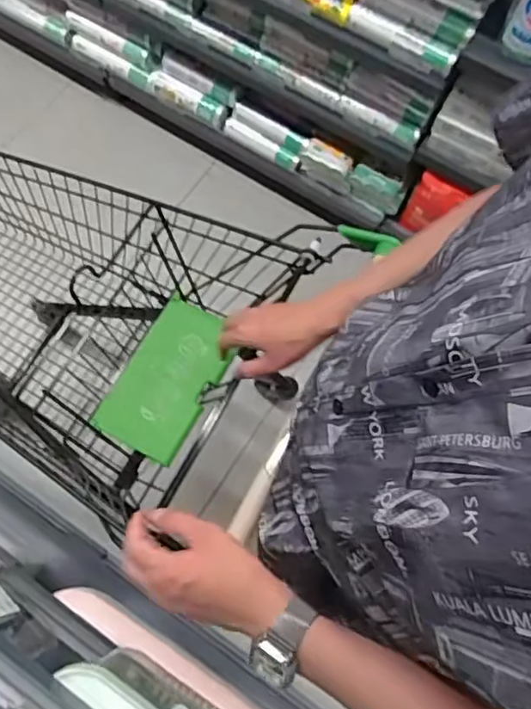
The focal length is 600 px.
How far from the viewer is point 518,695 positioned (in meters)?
0.28

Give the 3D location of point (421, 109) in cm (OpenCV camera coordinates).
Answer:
(35.3, -55.7, 136.2)

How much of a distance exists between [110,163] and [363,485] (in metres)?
1.60

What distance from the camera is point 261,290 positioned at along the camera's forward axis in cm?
105.8

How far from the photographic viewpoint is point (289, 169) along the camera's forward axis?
168.3 centimetres

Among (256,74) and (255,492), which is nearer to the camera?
(255,492)

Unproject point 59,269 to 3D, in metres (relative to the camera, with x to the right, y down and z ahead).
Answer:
(-0.439, -0.181, 1.249)

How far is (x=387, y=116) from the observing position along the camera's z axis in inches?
54.78

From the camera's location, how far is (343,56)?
1359mm

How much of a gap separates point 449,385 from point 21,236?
1127mm

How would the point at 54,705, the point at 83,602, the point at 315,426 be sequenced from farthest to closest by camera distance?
the point at 83,602 → the point at 54,705 → the point at 315,426

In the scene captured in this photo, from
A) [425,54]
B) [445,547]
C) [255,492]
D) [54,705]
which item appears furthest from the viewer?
[425,54]

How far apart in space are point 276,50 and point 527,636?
1.49 m

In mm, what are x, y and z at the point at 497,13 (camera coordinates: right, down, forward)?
(433, -638, 1122)

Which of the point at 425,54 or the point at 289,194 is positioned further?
the point at 289,194

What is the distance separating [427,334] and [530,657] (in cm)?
17.1

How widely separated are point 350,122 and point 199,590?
4.132 feet

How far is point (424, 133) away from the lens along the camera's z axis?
1377mm

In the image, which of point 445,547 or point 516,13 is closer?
point 445,547

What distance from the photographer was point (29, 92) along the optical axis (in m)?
2.00

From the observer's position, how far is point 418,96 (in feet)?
4.39

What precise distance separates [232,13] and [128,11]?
29.5cm

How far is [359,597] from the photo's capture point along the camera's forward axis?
19.55 inches
